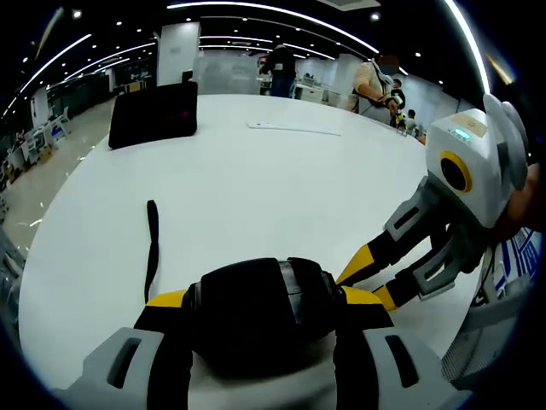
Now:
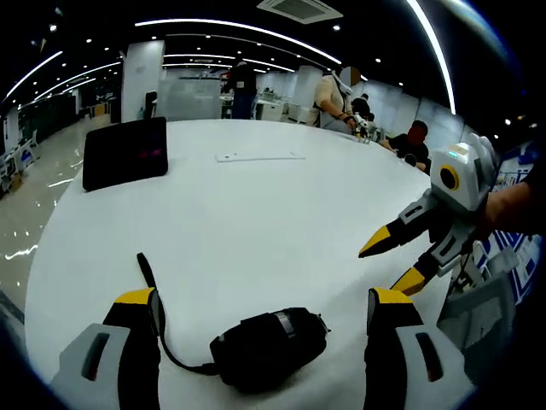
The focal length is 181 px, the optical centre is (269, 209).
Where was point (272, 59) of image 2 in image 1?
[312, 45]
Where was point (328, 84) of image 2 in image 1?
[366, 70]
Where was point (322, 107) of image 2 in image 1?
[360, 91]
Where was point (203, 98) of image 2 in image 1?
[241, 79]
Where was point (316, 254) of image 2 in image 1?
[340, 223]
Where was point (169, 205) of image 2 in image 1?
[191, 161]
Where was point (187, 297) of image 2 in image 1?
[187, 247]
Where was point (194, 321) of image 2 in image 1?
[189, 274]
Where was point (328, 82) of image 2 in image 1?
[367, 68]
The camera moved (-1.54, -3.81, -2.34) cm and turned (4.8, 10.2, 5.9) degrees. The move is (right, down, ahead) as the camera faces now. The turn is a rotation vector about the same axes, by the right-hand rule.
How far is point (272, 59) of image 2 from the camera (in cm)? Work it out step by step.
In image 1: (312, 45)
Lens distortion: too large to triangulate
Depth by eye ≈ 471.0 cm
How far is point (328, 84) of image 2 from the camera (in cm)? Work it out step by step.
In image 1: (366, 70)
Lens distortion: too large to triangulate
Depth by eye ≈ 126.1 cm
